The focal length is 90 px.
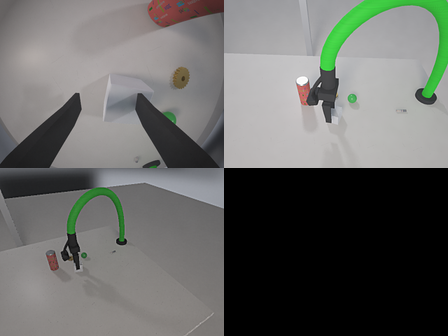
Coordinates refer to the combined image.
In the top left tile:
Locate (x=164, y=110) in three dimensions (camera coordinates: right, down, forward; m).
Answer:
(0.119, 0.060, 0.176)

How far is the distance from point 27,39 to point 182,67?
0.32 meters

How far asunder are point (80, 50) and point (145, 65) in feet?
0.35

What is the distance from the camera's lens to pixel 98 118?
17.2 cm

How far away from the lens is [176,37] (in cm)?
12.5

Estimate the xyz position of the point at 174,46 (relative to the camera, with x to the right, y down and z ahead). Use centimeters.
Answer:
(11.7, -6.9, 13.2)

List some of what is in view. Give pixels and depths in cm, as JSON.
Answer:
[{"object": "battery", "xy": [137, 159], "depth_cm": 23.5}, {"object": "gear", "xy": [179, 77], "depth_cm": 14.1}, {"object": "block", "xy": [124, 99], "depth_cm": 10.0}]

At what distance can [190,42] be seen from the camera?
0.13 metres

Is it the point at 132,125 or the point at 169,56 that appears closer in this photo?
the point at 169,56

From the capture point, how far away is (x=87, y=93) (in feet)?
0.50

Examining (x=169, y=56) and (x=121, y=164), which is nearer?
(x=169, y=56)

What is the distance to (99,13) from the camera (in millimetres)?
111

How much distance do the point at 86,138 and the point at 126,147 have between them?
11.6 cm

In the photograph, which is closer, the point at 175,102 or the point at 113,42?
the point at 113,42

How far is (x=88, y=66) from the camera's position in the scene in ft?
0.45

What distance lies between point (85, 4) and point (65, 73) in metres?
0.12

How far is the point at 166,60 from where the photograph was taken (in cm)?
14.0

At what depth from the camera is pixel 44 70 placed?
0.14 m
